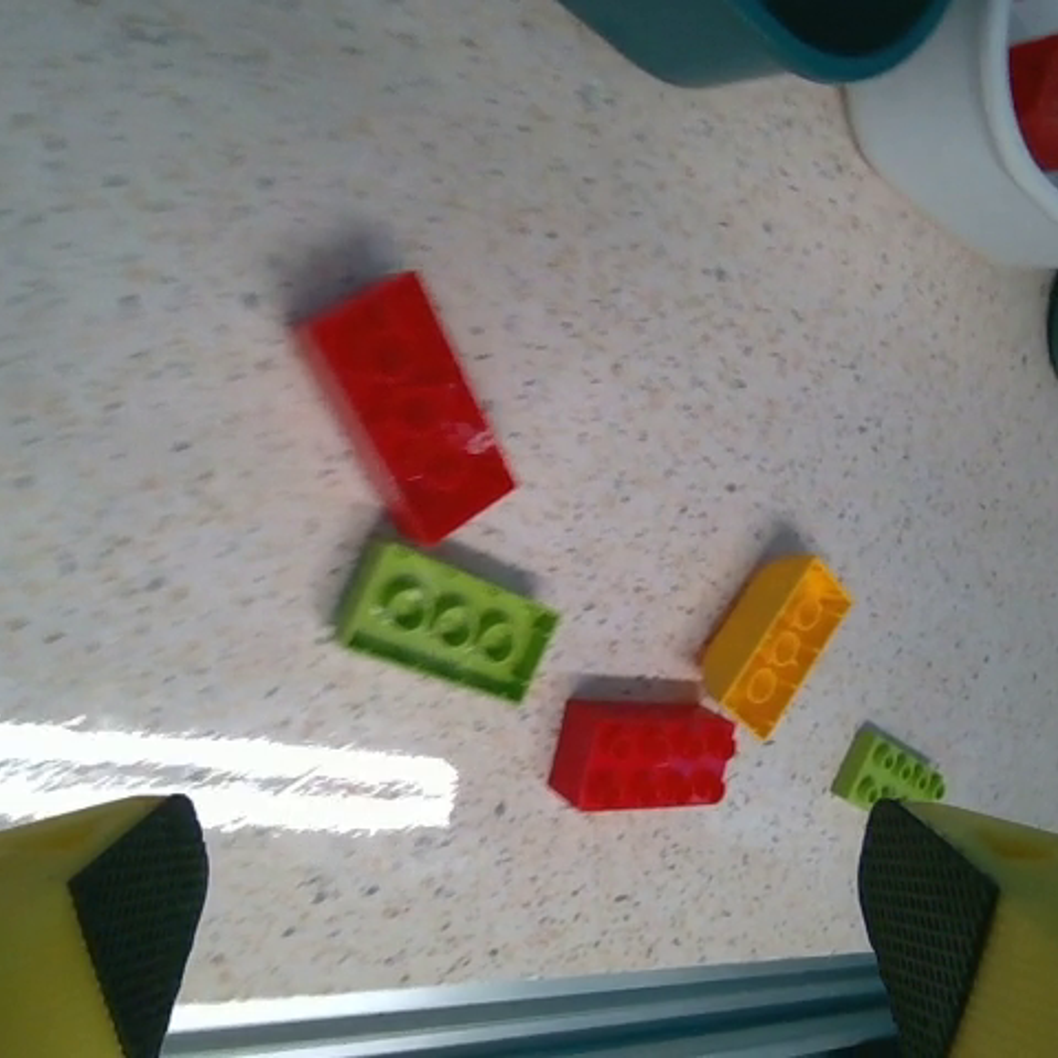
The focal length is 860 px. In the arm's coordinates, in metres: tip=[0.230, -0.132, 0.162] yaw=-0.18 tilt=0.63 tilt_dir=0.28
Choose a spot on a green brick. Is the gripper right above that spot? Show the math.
Green brick: pixel (415, 611)
Where the gripper would land: (211, 557)
Gap right in the picture ≈ 0.051 m
Gap up in the picture ≈ -0.020 m
Picture right, in the arm's axes = (cos(yaw), sin(yaw)) = (cos(-0.18), sin(-0.18)) = (0.984, -0.179)
Picture up, in the arm's axes = (-sin(yaw), cos(yaw)) = (0.179, 0.984)
Move = gap right × picture right + gap up × picture up = 0.051 × (0.984, -0.179) + (-0.020) × (0.179, 0.984) = (0.047, -0.029) m
Goal = tip + move = (0.230, -0.132) + (0.047, -0.029) = (0.277, -0.161) m
Length of the move = √(0.047² + (-0.029)²) = 0.055 m
Lined up (within 0.02 m)? 0.055 ≥ 0.02, so no
